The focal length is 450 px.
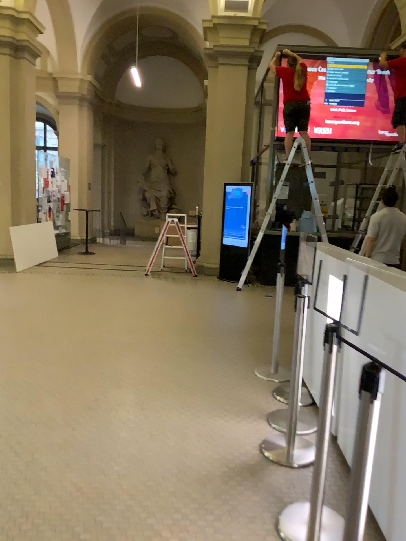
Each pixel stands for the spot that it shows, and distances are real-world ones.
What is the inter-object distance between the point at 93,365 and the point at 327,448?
6.94 feet

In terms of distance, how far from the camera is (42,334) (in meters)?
4.66

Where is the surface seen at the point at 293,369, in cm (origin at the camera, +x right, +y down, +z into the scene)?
(71, 80, 356)

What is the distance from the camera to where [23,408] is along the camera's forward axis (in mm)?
3105

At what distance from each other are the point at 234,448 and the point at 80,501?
0.95m

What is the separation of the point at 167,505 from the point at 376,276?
1.48 metres

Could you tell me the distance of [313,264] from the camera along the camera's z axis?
3160mm

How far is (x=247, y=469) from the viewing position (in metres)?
2.52

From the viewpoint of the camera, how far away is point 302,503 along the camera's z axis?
2.14m

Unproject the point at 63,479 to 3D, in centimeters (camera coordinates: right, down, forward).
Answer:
(-74, 110, 235)

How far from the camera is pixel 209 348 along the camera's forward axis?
14.7ft

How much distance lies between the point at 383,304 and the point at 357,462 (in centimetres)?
74

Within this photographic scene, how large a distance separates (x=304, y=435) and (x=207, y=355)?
1.53 metres

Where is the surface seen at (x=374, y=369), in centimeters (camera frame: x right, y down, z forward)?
(55, 33, 146)

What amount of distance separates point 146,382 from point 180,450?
3.27 ft

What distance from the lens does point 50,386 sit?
345 cm

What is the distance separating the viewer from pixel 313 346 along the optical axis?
3494mm

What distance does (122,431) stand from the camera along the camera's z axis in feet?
9.34
